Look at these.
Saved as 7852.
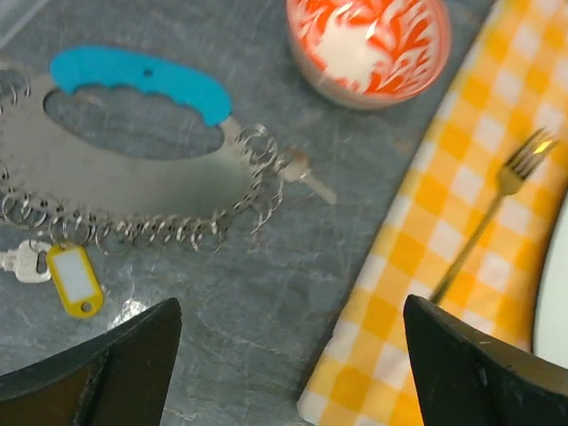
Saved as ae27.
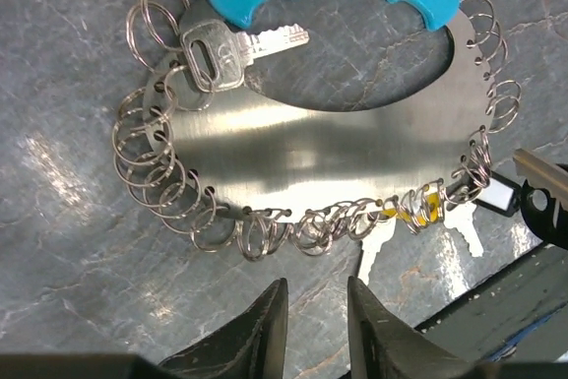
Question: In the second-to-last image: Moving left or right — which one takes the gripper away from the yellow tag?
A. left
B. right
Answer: B

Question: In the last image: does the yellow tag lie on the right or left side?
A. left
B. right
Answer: B

